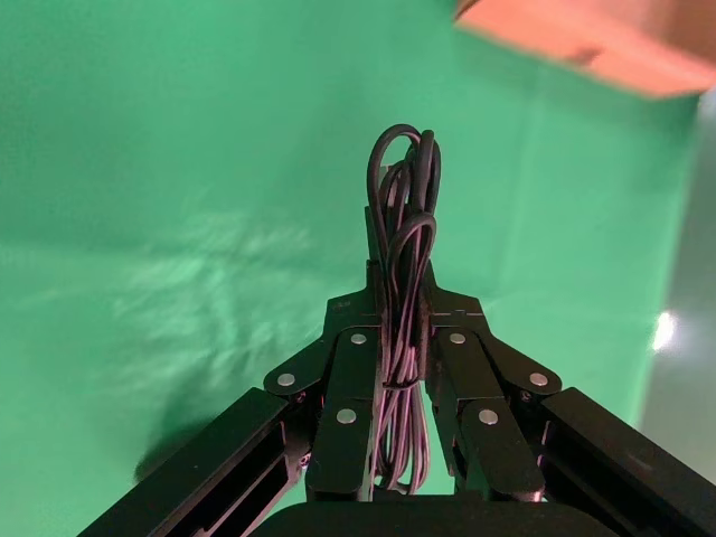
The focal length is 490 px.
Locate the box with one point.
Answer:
(622, 38)

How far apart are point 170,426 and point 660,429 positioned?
1.283ft

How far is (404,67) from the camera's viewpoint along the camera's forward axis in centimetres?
30.7

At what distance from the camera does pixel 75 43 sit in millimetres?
258

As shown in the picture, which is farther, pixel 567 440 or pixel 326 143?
pixel 326 143

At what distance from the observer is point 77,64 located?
0.259 metres

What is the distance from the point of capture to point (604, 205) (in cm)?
36.0

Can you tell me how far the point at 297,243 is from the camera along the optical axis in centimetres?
30.2

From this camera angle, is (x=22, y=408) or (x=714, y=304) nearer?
(x=22, y=408)

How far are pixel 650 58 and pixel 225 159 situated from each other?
284 millimetres

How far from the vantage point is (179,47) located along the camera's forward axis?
27.1 cm

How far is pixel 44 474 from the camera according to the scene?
0.923 feet

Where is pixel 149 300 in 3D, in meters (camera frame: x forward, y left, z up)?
(0.284, 0.120, -0.018)

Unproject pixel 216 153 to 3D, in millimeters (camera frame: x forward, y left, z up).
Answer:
(283, 81, 66)

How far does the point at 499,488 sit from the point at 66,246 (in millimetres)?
269

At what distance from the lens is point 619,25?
343 mm

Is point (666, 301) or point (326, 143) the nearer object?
point (326, 143)

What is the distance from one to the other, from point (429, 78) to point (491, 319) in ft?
0.555
